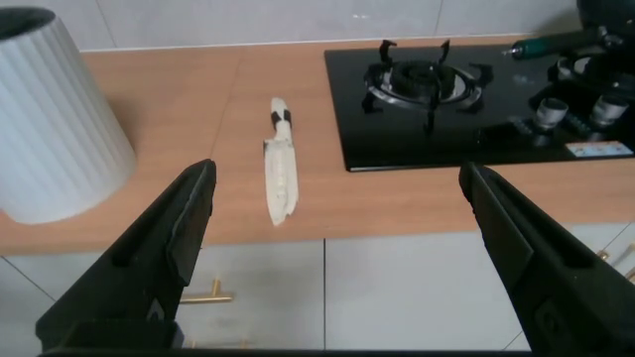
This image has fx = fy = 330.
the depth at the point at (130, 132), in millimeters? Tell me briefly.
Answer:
About 483 mm.
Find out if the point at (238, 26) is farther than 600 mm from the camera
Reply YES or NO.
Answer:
YES.
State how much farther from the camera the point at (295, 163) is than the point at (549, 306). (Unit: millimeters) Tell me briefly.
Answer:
About 324 mm further away.
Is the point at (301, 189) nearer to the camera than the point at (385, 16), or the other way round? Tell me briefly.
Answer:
the point at (301, 189)
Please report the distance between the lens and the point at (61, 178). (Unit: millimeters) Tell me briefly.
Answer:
Depth: 351 mm.
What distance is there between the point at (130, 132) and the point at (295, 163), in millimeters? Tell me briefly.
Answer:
Best guess: 269 mm.
